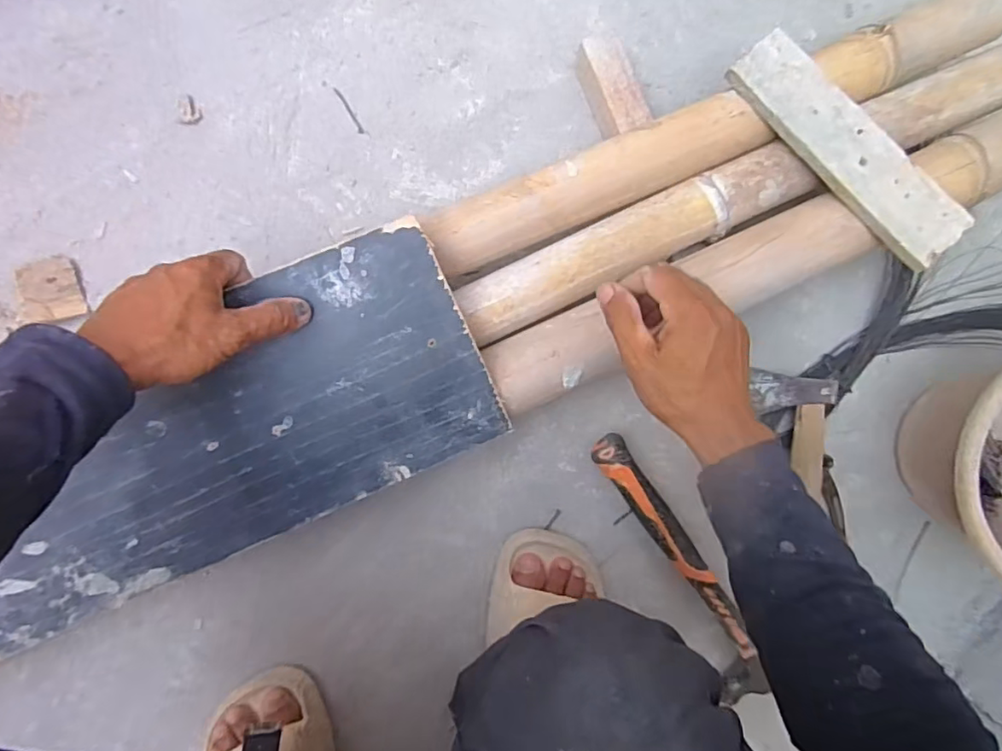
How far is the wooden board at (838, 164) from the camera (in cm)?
51.1
